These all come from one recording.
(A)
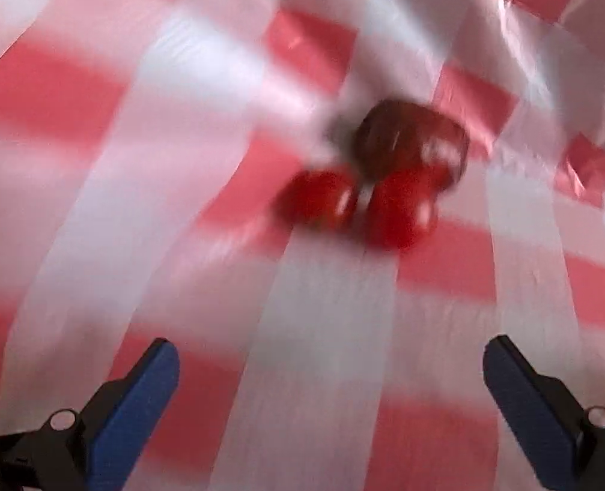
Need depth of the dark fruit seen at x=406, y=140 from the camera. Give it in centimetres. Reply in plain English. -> Around 18.1 cm.
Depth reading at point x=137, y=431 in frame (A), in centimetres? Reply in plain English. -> About 8.0 cm from the camera.
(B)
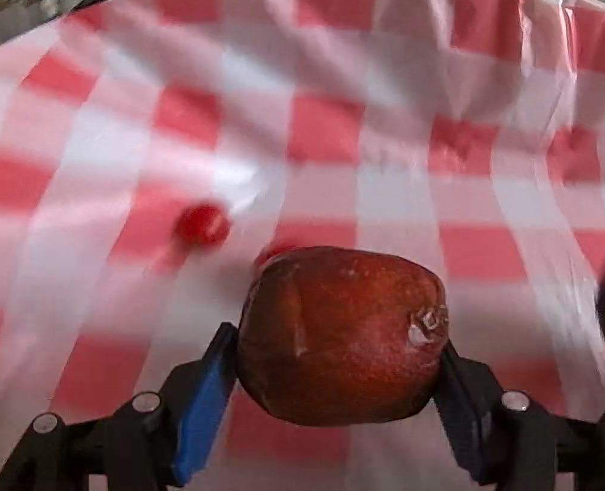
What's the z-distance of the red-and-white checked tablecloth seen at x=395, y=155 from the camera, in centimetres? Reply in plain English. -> 29.1 cm or so.
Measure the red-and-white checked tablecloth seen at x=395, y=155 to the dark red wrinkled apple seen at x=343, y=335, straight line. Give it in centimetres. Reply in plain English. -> roughly 23.4 cm
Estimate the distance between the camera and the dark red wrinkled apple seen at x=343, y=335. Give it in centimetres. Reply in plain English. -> That's 8.7 cm.
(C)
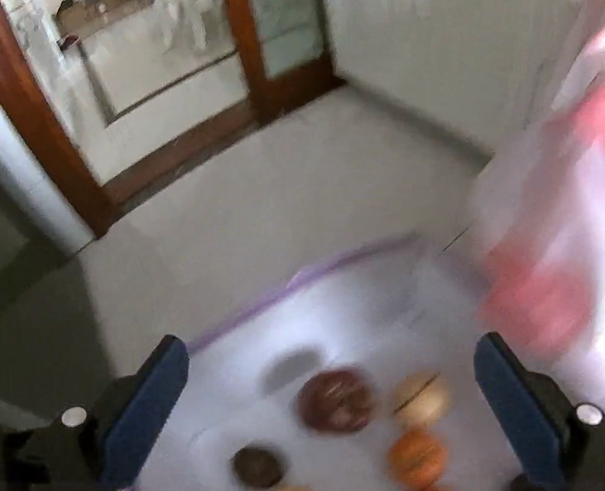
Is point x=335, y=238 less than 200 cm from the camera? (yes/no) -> Yes.
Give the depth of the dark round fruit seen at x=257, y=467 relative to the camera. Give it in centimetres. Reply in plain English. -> Close to 24.4 cm.
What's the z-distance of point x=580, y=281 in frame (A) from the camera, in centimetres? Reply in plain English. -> Close to 18.6 cm.
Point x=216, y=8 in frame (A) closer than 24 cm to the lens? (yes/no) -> Yes.
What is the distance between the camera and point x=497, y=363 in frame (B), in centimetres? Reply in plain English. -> Looks like 17.0 cm.
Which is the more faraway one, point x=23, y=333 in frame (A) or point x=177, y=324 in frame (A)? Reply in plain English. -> Point x=177, y=324 in frame (A), it's more distant.
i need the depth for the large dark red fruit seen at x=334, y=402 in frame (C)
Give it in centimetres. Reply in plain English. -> Depth: 23.9 cm.
